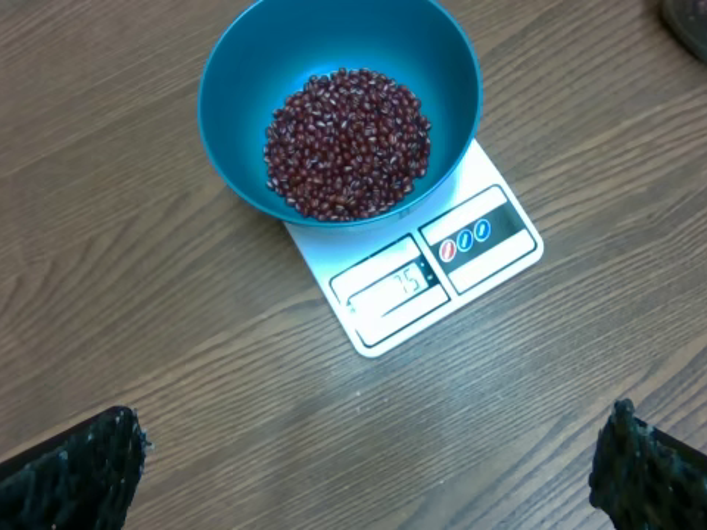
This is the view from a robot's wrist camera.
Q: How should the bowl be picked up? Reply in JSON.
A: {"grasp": "pinch the rim with one finger inside and one outside", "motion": "lift slowly straight up", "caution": "keep it level so the contents don't spill"}
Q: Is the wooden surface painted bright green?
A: No, it's brown wood grain.
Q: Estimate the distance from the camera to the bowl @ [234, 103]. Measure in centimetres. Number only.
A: 31.9
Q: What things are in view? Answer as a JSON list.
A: ["blue bowl", "small dark red beans", "white digital scale", "wooden tabletop", "black gripper fingers", "dark object at the top right corner"]
